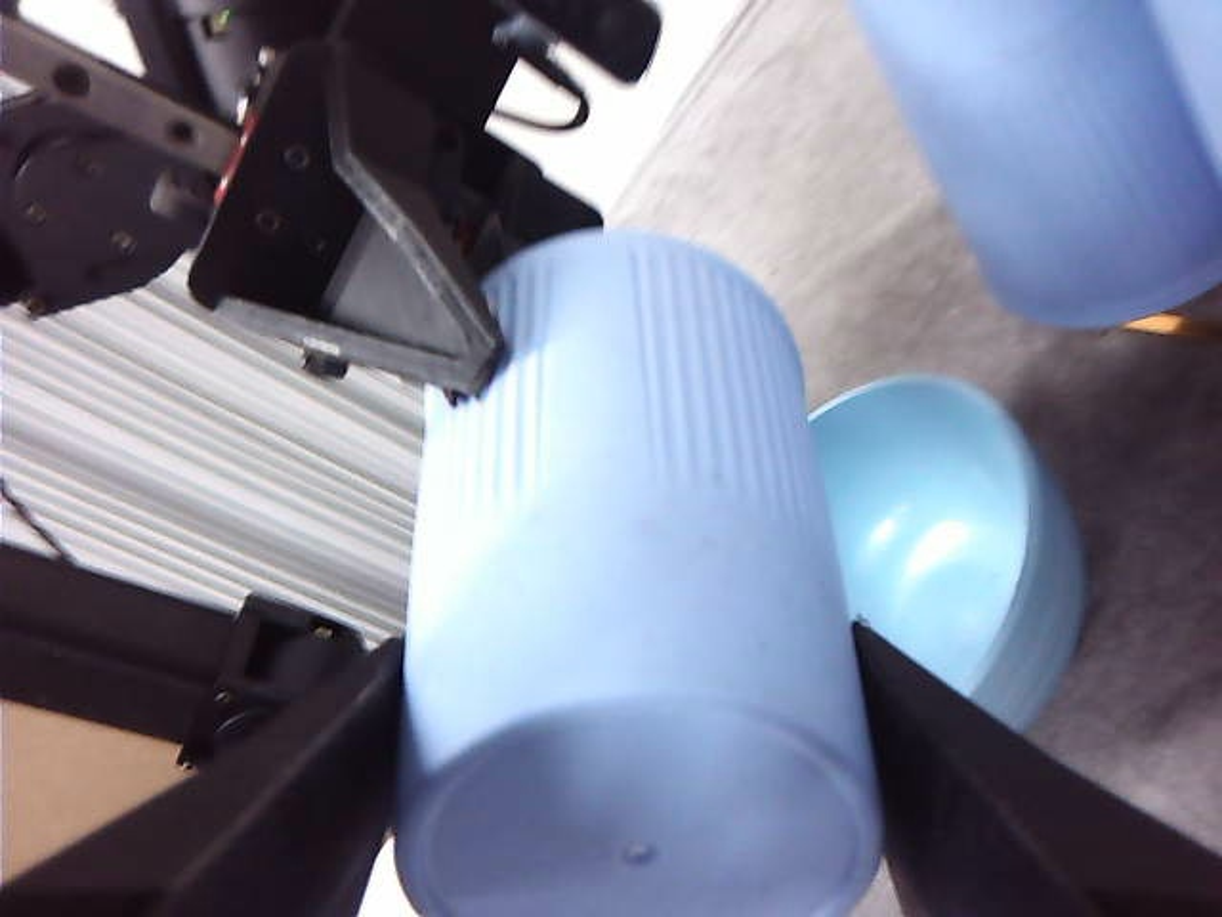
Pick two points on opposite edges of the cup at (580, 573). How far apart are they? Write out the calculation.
Actual size ≈ 5.4 cm
Opposite edges: (411, 573), (839, 573)
Size in pixels = 839 - 411 = 428 px
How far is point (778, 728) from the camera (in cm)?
8.7
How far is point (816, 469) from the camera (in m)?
0.123
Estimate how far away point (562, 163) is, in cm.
77.5
